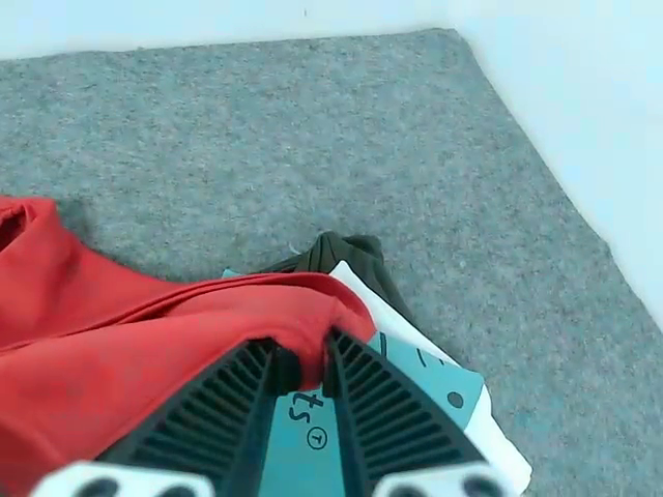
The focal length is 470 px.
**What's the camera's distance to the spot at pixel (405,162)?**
The camera is 40.5 centimetres from the spot at pixel (405,162).

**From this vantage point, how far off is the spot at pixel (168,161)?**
36.0 centimetres or so.

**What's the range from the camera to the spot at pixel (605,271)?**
The spot at pixel (605,271) sits about 39.5 centimetres away.

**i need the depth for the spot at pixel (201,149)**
I'd say 37.1 centimetres.

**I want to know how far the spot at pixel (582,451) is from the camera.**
Depth: 32.4 centimetres.

